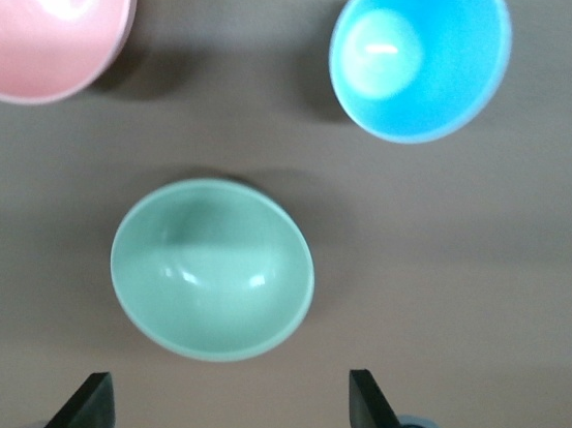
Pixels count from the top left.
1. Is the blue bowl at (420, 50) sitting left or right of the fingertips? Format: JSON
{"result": "right"}
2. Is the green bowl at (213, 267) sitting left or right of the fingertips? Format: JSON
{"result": "left"}
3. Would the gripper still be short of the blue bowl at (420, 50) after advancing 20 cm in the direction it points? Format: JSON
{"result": false}
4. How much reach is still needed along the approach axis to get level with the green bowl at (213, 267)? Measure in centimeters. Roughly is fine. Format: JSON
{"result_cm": 16}
